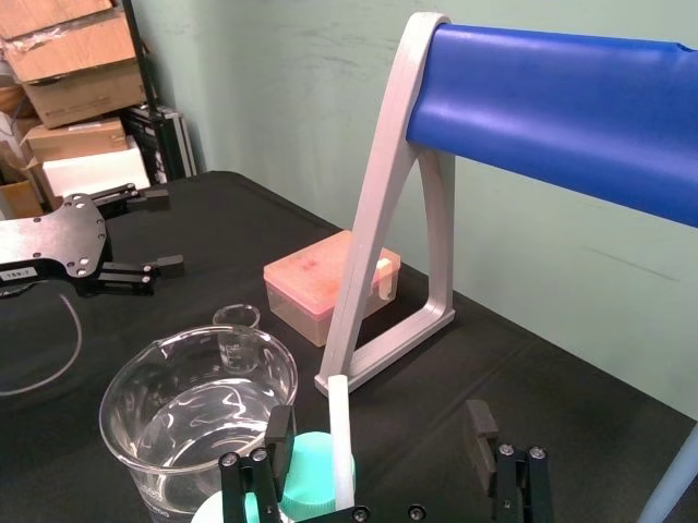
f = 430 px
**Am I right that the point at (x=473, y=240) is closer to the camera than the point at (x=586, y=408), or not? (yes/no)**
No.

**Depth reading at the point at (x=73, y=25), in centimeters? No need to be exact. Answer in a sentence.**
The camera is 136 cm from the point at (x=73, y=25).

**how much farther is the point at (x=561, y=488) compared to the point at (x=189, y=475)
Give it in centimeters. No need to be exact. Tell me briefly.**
11 cm behind.

